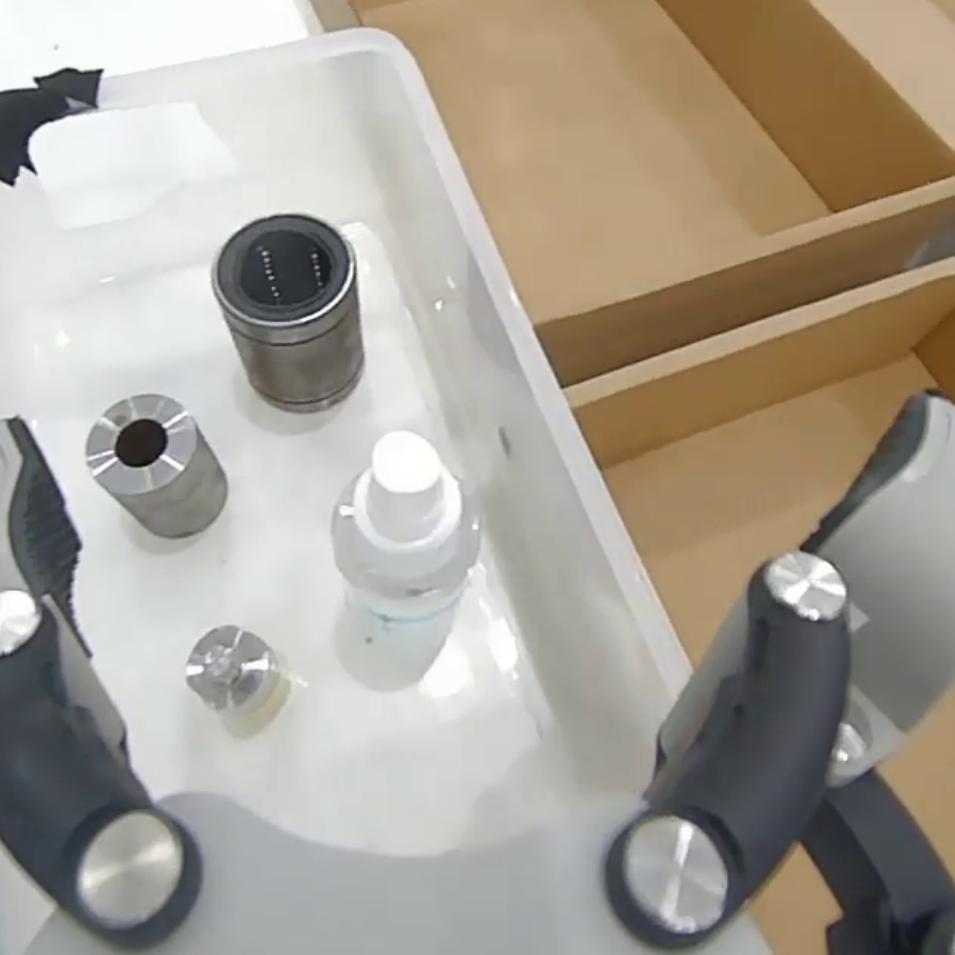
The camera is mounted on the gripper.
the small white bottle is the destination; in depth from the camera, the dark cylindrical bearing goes closer
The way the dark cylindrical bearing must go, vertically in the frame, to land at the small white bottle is down.
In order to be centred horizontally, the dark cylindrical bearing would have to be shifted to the right.
